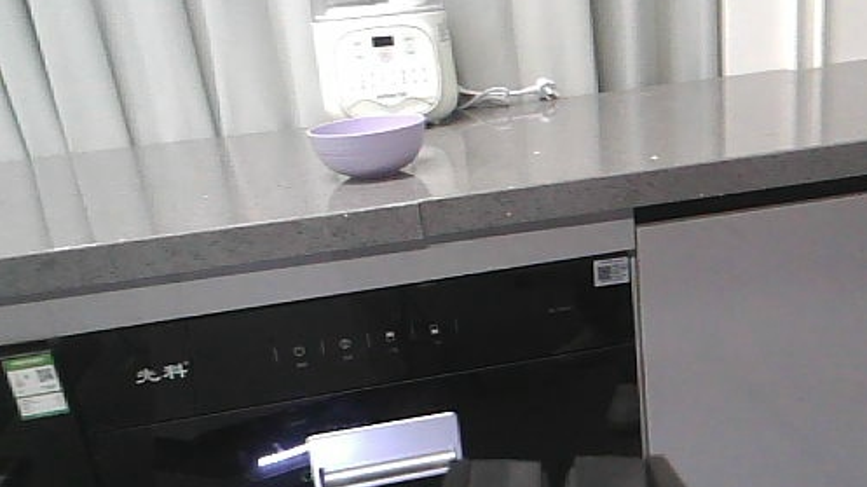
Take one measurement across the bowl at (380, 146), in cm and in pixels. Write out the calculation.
True span ~ 11.6 cm
Edges: (316, 151), (420, 143)
Apparent span = sqrt((420 - 316)**2 + (151 - 143)**2) = 104 px
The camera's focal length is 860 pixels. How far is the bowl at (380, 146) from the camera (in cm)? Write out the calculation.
Distance from the camera = focal length * true span / apparent span = 860 * 11.6 / 104 = 95.9 cm
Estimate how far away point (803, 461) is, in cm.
108.2
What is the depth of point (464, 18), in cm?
144.9
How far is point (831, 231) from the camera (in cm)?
98.4
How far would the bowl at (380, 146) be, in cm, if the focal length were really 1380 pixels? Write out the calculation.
Distance from the camera = focal length * true span / apparent span = 1380 * 11.6 / 104 = 153.9 cm
